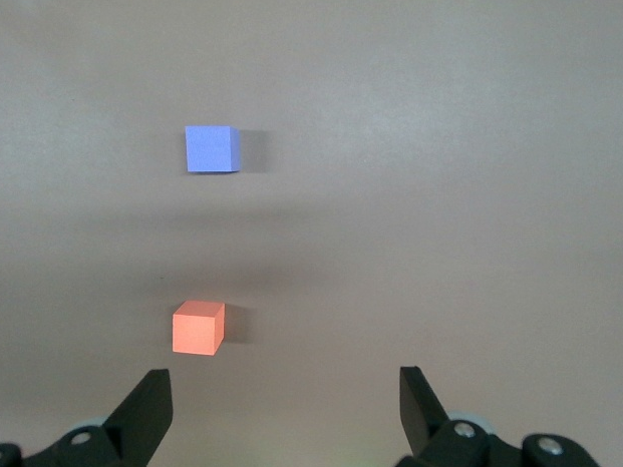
* **measured depth of the purple block located at (x=210, y=150):** 20 inches
* **camera range to the spot at (x=274, y=382):** 25 inches
* **distance camera to the orange block located at (x=197, y=329):** 22 inches
* **the spot at (x=210, y=365) distance to camera:** 25 inches
* **depth reading for the spot at (x=487, y=395):** 25 inches
* **the spot at (x=195, y=346) camera distance:** 22 inches
